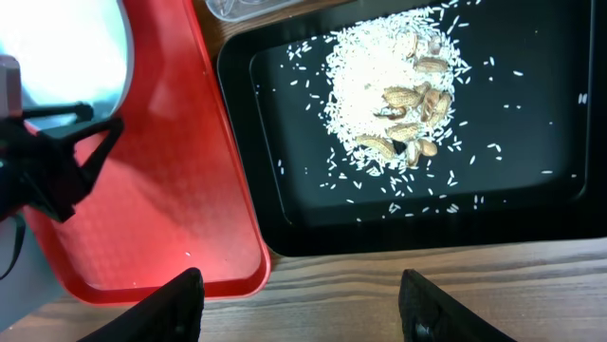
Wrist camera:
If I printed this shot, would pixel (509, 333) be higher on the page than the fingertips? No.
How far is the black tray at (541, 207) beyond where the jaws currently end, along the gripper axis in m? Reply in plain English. The forward offset of the black tray from the gripper's fingertips along the approach axis is 0.139m.
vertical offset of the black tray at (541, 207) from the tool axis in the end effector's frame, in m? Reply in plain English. The up/down offset of the black tray at (541, 207) from the tool axis, in the gripper's frame, is 0.057m down.
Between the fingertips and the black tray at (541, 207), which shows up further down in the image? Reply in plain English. In the image, the fingertips appear further down.
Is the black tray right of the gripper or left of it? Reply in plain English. To bring the tool in line with the black tray, nudge it right.
